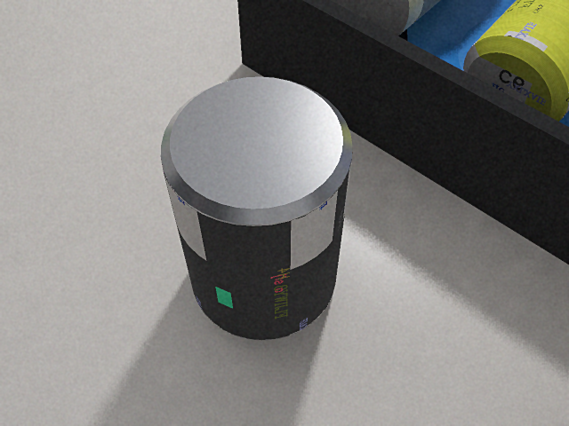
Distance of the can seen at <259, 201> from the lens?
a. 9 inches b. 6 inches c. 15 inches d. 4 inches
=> a.
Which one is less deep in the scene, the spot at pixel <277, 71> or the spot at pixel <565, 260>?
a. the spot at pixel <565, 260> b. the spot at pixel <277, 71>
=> a.
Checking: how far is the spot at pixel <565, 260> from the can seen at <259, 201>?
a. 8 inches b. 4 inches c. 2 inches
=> a.
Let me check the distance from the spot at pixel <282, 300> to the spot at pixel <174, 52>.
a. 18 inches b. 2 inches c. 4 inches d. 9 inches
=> d.
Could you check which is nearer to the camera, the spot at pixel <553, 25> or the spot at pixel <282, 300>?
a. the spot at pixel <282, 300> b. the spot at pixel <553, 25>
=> a.
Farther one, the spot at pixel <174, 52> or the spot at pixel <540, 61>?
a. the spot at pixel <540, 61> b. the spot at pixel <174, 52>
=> b.
